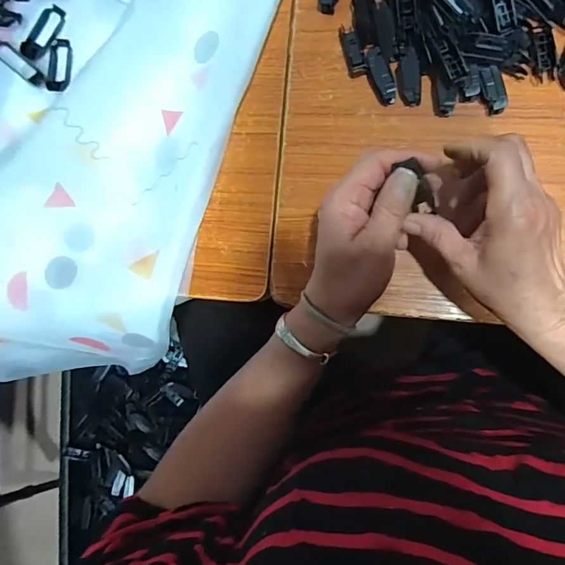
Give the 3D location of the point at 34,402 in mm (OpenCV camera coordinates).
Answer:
(-580, 279, 1143)

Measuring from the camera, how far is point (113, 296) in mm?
438

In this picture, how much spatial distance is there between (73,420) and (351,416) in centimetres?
58.6

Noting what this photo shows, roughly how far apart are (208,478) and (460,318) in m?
0.230

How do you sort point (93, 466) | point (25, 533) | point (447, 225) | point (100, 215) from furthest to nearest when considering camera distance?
point (25, 533) > point (93, 466) > point (100, 215) > point (447, 225)

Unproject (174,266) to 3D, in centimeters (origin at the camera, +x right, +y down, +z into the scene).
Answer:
(-9.7, -1.8, 41.3)

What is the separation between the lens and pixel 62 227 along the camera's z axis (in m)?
0.434

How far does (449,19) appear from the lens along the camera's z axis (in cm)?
32.0

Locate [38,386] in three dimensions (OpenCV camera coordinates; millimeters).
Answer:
(-574, 242, 1143)

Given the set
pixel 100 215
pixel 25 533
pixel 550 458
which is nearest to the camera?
pixel 550 458

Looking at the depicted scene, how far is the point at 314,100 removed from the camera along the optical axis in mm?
380

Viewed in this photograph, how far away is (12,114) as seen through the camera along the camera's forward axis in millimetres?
426

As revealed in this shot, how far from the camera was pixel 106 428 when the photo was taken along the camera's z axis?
2.604ft

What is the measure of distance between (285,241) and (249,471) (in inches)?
7.44

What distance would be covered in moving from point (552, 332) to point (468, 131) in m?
0.188

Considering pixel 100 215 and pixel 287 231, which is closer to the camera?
pixel 287 231

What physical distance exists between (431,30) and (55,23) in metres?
0.360

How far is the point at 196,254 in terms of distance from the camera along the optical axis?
0.414m

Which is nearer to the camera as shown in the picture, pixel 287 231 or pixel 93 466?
pixel 287 231

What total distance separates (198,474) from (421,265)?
0.235 metres

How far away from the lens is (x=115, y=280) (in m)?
0.435

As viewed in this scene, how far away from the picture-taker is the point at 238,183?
1.322 feet

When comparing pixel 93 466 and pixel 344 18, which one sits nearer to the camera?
pixel 344 18
